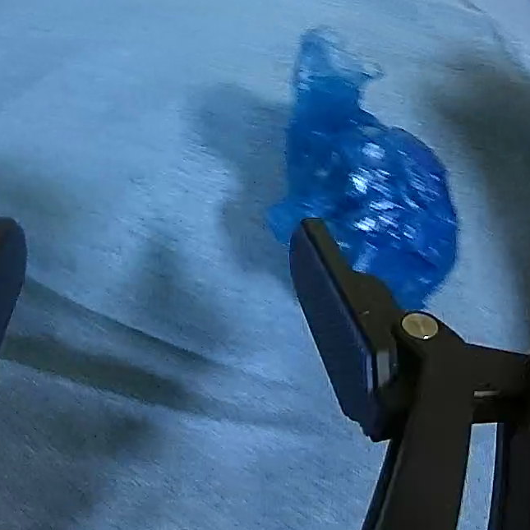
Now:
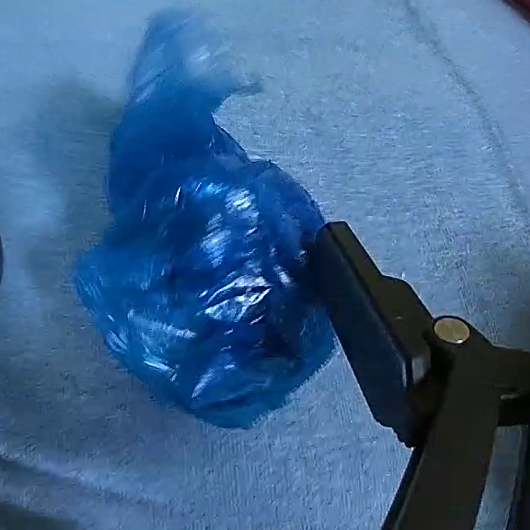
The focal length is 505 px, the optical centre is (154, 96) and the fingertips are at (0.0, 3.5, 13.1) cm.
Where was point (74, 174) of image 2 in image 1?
[249, 146]
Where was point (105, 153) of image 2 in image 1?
[274, 130]
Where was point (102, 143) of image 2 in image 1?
[268, 124]
